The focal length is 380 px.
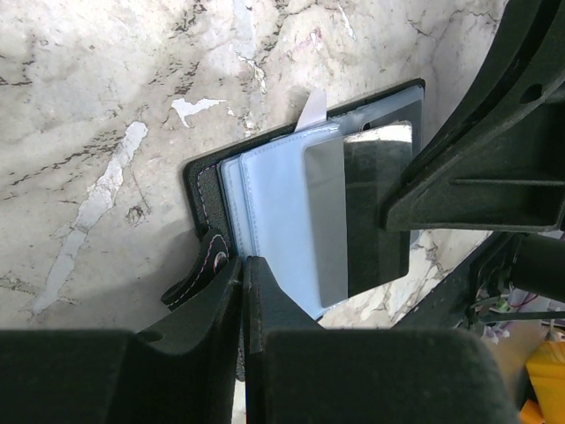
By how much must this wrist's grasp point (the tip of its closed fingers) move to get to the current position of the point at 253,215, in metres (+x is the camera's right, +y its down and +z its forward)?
(0.004, -0.019, -0.002)

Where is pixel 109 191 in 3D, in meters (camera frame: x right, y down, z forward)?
(-0.052, -0.006, 0.113)

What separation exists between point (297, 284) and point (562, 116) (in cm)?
13.7

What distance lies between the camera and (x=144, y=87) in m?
0.11

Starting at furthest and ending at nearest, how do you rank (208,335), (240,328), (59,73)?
(240,328), (59,73), (208,335)

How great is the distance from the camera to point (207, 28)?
4.88 inches

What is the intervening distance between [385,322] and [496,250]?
18.5cm

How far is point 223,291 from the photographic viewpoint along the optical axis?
4.07 inches

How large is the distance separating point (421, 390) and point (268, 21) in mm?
139

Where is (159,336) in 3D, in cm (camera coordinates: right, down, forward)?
(-2.4, 2.4, 7.2)

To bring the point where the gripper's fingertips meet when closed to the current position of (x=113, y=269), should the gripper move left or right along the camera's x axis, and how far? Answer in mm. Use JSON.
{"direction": "left", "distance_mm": 39}

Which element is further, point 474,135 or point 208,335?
point 474,135

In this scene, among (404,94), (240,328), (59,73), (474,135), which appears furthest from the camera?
(404,94)

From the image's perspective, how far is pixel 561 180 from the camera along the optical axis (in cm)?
17.5

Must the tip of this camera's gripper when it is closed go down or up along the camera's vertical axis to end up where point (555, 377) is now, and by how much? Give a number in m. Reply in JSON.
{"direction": "down", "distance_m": 0.249}

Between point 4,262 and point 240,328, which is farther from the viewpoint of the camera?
point 240,328

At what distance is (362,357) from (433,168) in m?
0.16

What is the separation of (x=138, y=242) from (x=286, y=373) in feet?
0.34

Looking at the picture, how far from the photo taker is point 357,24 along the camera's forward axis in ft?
0.57

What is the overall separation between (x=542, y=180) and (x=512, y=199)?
0.02 m

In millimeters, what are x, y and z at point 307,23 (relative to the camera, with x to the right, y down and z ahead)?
(10, -75, 154)

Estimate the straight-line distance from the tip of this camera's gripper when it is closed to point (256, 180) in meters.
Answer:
0.03

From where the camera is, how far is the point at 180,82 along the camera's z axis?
0.399ft

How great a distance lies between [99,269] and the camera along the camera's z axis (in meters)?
0.12

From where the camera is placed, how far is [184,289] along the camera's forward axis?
0.430ft

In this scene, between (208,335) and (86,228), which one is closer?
(208,335)

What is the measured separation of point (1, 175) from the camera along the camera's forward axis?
9.3 cm
